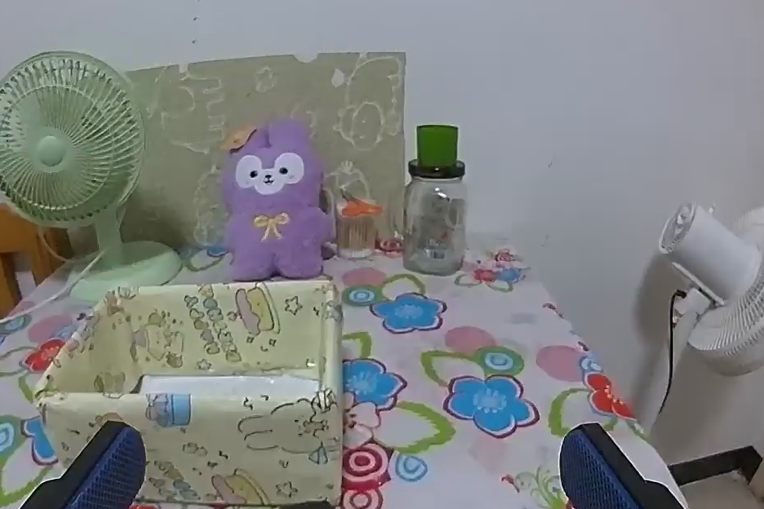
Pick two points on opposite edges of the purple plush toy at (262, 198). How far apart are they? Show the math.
True size ~ 12.5 cm
Endpoints: (225, 200), (318, 197)
Size in the image = sqrt((318 - 225)**2 + (200 - 197)**2) = 93 px
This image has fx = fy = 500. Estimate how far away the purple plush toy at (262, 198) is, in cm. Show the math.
Depth = focal length * true size / size in the image = 500 * 12.5 / 93 = 67.2 cm
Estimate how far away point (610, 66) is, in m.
0.660
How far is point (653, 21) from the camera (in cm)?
62.4
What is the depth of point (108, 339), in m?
0.379
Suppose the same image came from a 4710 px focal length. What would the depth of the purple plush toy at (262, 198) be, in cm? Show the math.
Depth = focal length * true size / size in the image = 4710 * 12.5 / 93 = 633.1 cm
